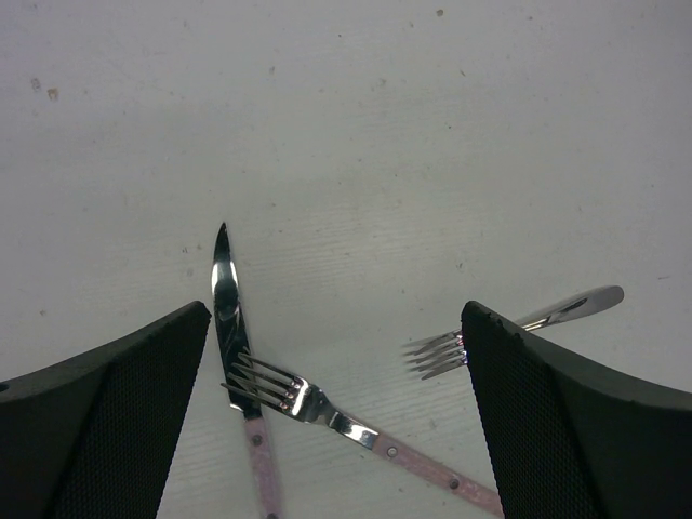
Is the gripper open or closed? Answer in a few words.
It is open

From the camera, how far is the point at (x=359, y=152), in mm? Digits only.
281

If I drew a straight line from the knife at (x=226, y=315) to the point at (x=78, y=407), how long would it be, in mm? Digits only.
176

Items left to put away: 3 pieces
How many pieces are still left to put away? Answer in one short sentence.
There are 3 pieces left to put away.

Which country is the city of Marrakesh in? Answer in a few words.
Morocco

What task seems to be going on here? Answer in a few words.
Picking up or sorting cutlery

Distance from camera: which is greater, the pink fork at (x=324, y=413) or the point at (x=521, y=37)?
point at (x=521, y=37)

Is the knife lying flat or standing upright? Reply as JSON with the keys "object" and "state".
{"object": "knife", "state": "lying flat"}

